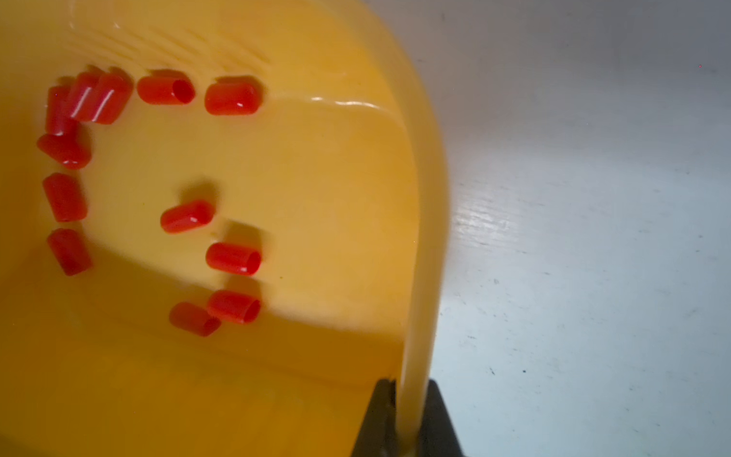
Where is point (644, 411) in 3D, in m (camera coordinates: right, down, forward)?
(0.161, 0.098, 0.176)

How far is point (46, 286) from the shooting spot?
190 millimetres

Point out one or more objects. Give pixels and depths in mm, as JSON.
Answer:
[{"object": "wall", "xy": [81, 399], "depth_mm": 164}]

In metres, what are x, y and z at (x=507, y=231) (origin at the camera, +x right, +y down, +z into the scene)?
(0.069, 0.001, 0.151)

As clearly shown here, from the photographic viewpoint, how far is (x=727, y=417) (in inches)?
6.36

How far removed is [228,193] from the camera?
0.160 m

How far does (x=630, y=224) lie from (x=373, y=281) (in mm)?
116

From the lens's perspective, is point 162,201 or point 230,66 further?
point 162,201

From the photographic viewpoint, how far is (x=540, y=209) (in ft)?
0.463

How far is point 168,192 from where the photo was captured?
0.567 ft

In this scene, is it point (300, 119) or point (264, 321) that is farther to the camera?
point (264, 321)

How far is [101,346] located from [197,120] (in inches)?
4.64

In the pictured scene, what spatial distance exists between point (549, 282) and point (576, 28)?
10.6cm

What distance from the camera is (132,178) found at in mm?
178

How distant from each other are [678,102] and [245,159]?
0.575ft

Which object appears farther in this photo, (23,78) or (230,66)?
(23,78)

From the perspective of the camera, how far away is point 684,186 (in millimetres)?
119

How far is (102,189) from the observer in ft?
0.606
